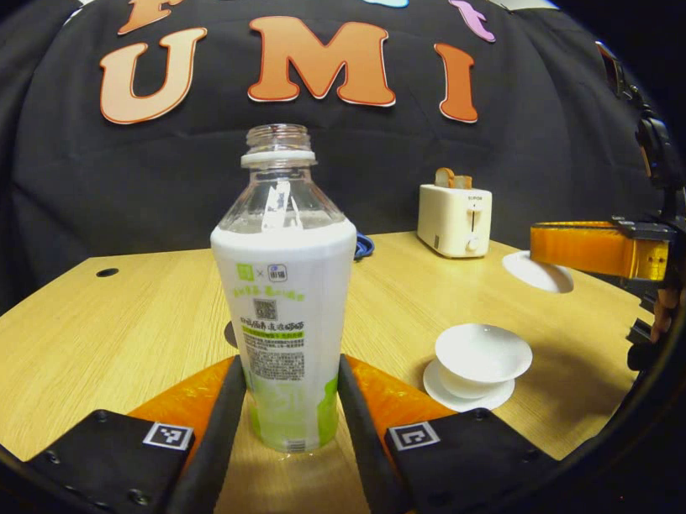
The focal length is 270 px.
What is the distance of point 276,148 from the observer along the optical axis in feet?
0.298

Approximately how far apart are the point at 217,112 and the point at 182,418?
2.078 ft

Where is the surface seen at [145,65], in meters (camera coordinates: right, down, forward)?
(-0.459, -0.554, 0.362)

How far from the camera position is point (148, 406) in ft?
0.232

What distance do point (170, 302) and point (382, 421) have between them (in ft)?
1.261

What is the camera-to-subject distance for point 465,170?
71.5cm

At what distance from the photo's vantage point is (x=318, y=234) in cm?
8.7

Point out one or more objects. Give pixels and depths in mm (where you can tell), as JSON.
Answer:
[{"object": "open teacup", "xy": [481, 354]}, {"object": "uncapped water bottle", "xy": [283, 307]}, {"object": "tabletop", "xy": [112, 333], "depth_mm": 241}]

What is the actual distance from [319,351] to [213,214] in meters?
0.584

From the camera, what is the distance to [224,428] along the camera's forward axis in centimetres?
7.5

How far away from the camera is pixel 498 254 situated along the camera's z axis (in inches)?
24.15

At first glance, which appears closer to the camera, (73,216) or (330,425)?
(330,425)

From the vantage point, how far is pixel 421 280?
0.452 metres

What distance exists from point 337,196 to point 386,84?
362 millimetres

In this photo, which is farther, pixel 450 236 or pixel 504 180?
pixel 504 180

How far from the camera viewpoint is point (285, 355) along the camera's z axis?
0.326ft

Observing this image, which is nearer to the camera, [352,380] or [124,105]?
[352,380]

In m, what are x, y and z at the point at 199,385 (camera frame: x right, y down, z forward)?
(-0.061, 0.068, 0.097)
